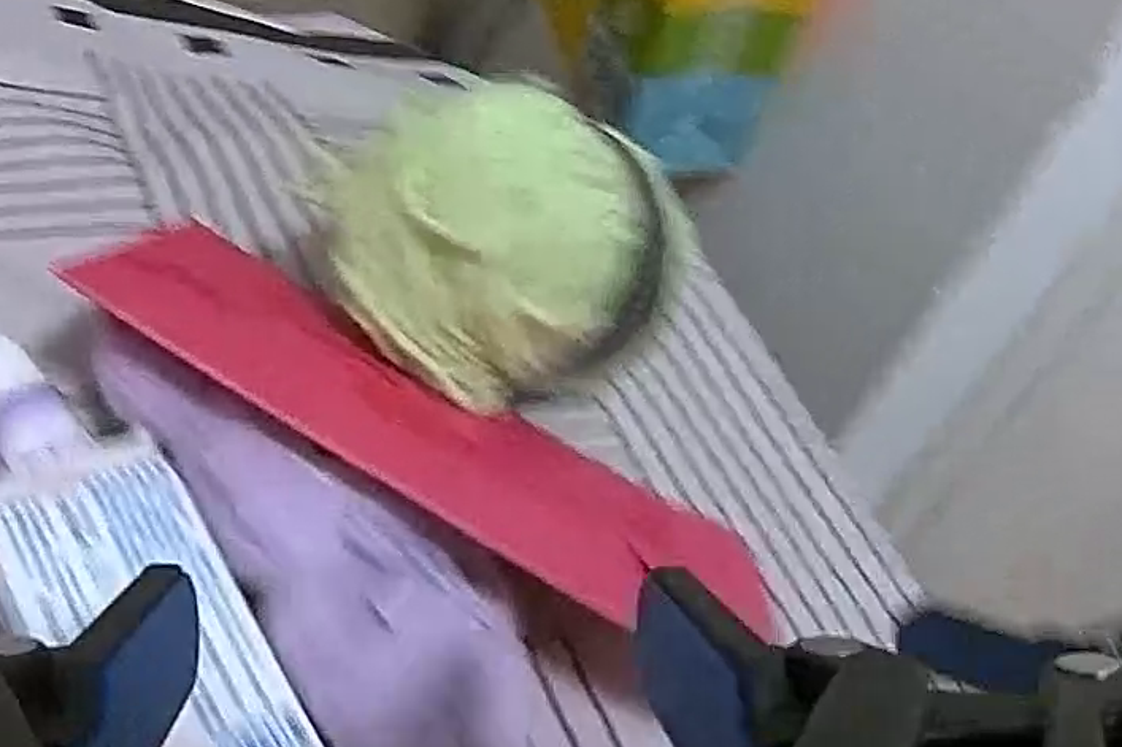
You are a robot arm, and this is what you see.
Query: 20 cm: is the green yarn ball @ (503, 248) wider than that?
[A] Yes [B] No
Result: [B]
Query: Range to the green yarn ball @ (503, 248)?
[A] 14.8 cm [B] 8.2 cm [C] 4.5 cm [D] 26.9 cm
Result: [D]
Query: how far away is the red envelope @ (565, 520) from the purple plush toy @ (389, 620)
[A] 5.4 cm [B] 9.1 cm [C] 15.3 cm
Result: [A]
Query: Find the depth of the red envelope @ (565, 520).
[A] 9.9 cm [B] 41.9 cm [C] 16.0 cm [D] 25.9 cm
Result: [D]
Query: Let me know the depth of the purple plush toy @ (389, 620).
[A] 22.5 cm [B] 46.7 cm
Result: [A]
